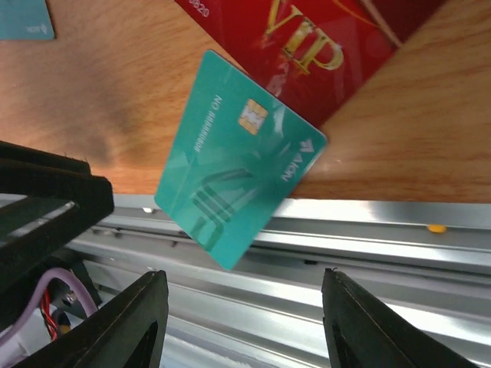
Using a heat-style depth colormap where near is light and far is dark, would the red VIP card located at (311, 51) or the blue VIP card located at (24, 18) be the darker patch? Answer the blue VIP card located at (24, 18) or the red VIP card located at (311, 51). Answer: The blue VIP card
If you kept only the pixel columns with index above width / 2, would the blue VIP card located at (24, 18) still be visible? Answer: No
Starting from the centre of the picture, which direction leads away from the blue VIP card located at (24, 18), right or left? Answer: Right
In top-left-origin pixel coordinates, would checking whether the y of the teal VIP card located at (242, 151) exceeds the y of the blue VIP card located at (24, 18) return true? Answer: Yes
